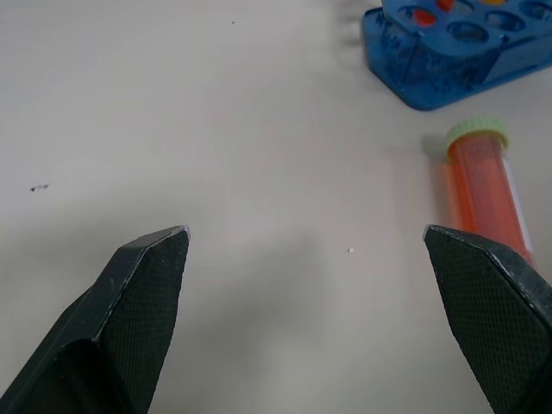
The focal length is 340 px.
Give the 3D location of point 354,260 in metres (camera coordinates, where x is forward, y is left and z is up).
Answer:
(0.166, -0.038, -0.026)

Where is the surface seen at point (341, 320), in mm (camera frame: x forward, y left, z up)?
(144, -28, -48)

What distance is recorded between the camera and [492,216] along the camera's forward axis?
0.169 metres

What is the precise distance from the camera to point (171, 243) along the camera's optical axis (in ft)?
0.289

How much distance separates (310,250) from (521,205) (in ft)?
0.426

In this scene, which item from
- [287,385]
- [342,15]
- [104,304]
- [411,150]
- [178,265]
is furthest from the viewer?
[342,15]

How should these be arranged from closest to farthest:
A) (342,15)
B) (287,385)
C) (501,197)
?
(287,385) → (501,197) → (342,15)

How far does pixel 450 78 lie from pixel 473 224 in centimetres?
13.0

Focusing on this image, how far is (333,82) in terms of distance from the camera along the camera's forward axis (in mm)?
254

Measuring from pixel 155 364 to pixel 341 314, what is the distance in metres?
0.091

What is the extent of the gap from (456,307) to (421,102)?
0.633 ft

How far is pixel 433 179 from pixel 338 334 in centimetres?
11.7

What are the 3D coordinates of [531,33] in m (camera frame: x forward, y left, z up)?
(0.235, -0.178, 0.122)

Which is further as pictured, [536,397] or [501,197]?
[501,197]

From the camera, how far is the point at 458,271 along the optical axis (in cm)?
8.3

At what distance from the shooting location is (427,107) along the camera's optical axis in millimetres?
239

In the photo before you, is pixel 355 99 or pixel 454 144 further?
pixel 355 99

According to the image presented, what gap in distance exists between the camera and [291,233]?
0.568 ft

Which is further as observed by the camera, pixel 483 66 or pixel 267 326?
pixel 483 66

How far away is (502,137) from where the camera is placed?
19.1cm

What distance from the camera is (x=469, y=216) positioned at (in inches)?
6.94

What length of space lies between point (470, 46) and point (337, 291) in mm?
187

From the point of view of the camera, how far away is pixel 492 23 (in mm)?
245
